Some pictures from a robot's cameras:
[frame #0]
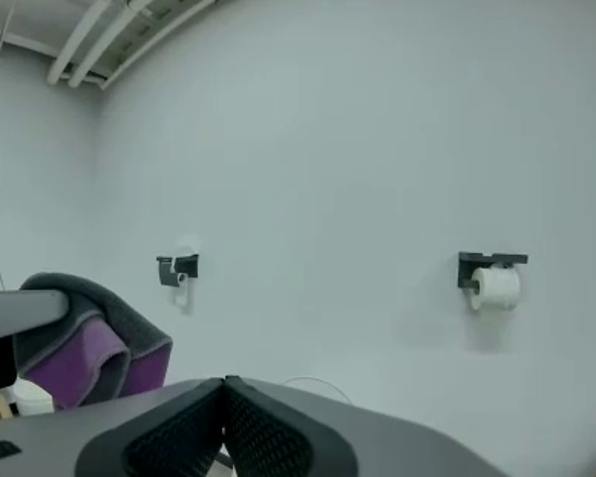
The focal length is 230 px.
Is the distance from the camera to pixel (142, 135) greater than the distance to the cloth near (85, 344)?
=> Yes
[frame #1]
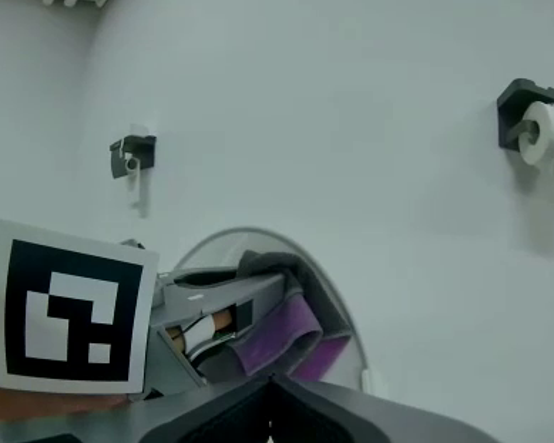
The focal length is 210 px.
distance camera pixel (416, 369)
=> 35.1cm
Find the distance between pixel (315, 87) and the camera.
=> 45.1cm
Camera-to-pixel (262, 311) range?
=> 15.4cm
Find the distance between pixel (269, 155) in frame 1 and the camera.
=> 50.6cm
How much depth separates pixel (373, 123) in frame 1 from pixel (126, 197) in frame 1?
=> 41.4cm
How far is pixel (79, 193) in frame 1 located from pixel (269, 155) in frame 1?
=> 139.2cm
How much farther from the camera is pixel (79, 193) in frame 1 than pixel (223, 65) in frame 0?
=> 19.2cm
